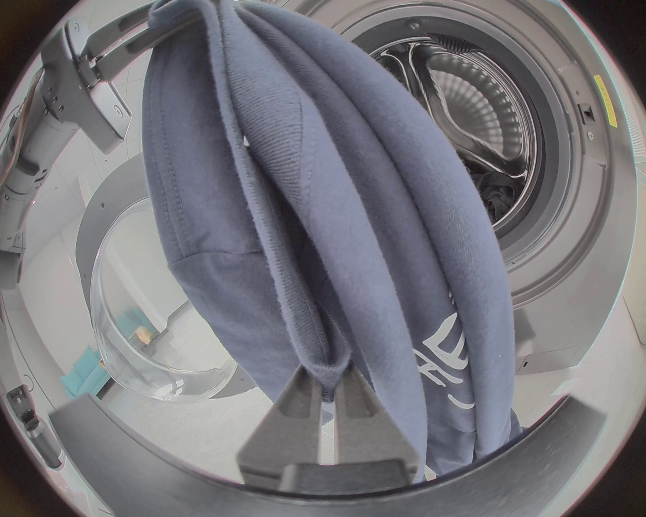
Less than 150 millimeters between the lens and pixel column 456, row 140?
no
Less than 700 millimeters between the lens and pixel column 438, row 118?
yes
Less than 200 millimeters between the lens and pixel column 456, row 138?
no
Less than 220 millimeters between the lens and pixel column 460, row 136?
no
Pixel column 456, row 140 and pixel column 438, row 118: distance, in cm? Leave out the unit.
6
